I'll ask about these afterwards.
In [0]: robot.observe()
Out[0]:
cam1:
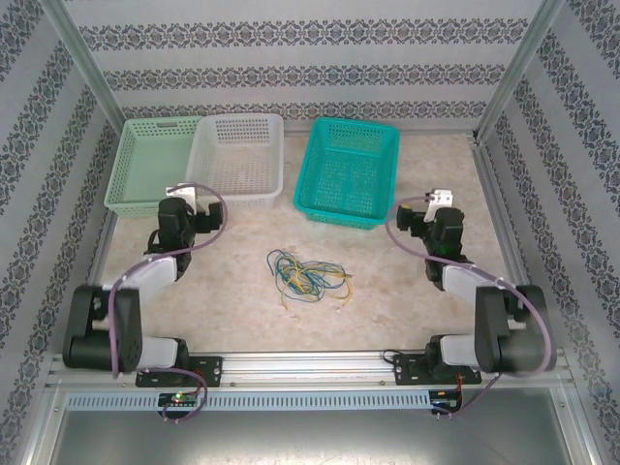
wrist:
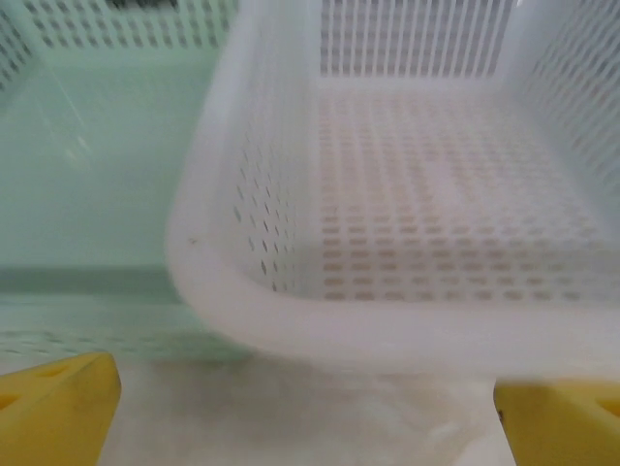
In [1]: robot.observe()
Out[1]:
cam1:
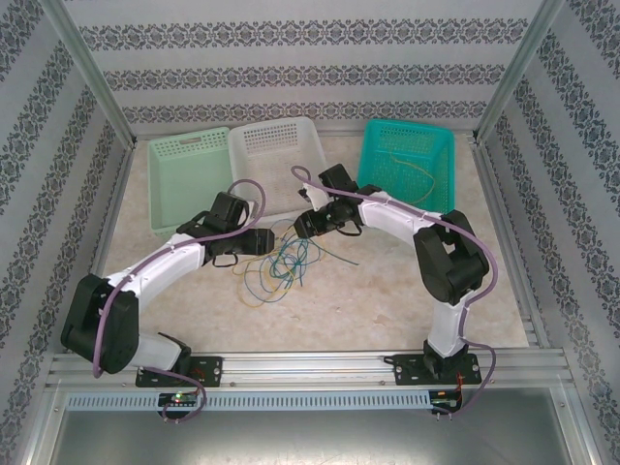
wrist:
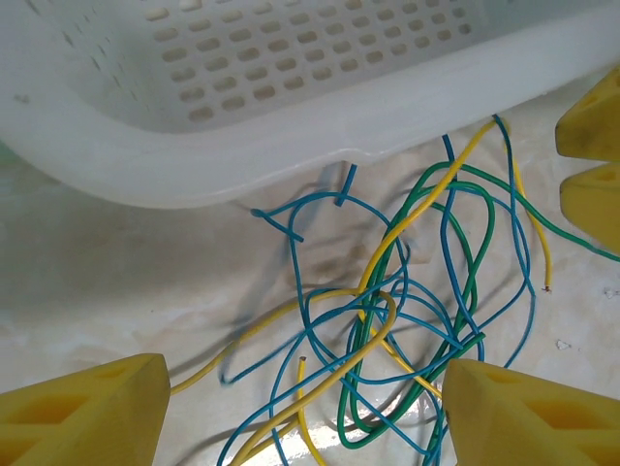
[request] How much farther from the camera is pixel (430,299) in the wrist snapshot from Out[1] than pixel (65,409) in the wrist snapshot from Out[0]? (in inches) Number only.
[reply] 5.0
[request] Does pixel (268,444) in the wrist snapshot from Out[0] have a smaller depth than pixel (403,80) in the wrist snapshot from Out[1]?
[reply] No
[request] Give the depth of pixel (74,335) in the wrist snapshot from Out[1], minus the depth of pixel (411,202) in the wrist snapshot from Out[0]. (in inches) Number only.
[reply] -4.9
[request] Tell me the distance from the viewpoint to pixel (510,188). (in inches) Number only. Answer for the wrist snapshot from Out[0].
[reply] 11.3
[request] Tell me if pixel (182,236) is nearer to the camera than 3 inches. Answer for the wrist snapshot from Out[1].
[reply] No
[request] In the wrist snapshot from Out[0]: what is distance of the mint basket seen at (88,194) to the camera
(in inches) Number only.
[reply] 11.2
